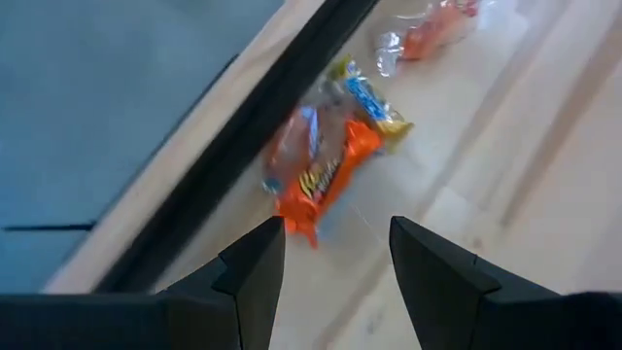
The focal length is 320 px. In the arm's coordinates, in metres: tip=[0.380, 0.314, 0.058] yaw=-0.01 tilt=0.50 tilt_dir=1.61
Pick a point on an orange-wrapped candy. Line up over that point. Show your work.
Orange-wrapped candy: pixel (321, 170)
Spot straight below the gripper: (334, 229)
Error right in the picture ≈ -0.007 m
Error up in the picture ≈ 0.028 m
Picture right, in the arm's axes = (cos(yaw), sin(yaw)) = (cos(-0.01), sin(-0.01)) = (1.000, -0.010)
Picture up, in the arm's axes = (-sin(yaw), cos(yaw)) = (0.010, 1.000)
Move = error right · picture right + error up · picture up = -0.007 · (1.000, -0.010) + 0.028 · (0.010, 1.000) = (-0.007, 0.028) m
Goal = tip + move = (0.380, 0.314) + (-0.007, 0.028) = (0.373, 0.342) m
Distance to move = √((-0.007)² + 0.028²) = 0.029 m
Lined up already (within 0.02 m)? 0.029 ≥ 0.02, so no
